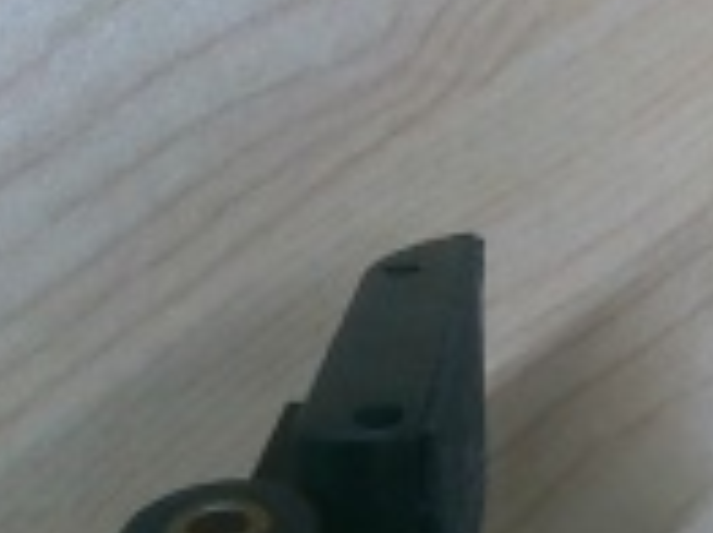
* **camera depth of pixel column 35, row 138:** 5.0 inches
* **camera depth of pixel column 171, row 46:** 5.1 inches
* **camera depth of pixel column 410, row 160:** 5.0 inches
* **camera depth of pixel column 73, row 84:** 5.0 inches
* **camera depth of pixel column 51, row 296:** 4.9 inches
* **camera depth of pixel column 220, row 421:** 4.8 inches
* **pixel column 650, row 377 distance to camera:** 4.8 inches
